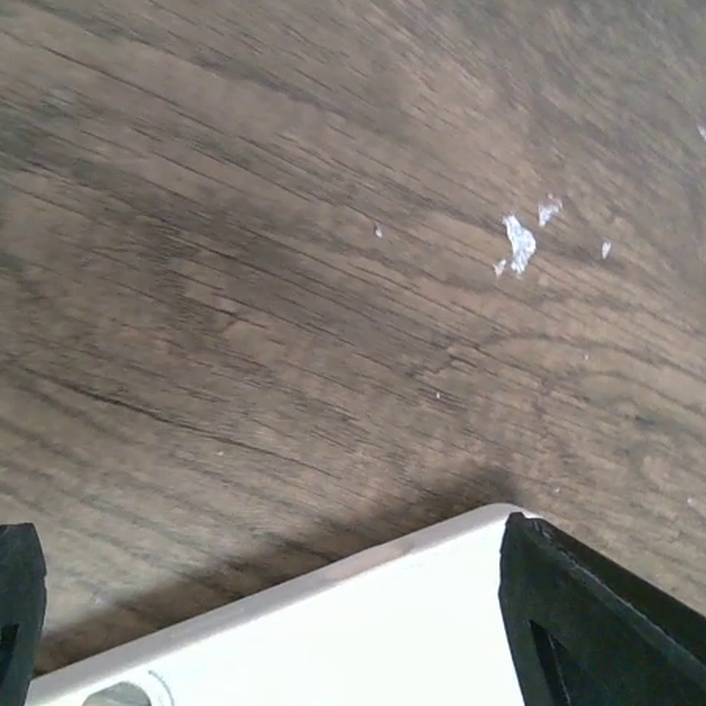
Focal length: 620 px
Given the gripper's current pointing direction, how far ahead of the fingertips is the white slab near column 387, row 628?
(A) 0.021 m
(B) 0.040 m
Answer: B
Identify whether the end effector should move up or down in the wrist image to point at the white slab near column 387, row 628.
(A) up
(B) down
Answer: B
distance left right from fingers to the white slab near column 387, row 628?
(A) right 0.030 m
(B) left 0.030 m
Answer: A
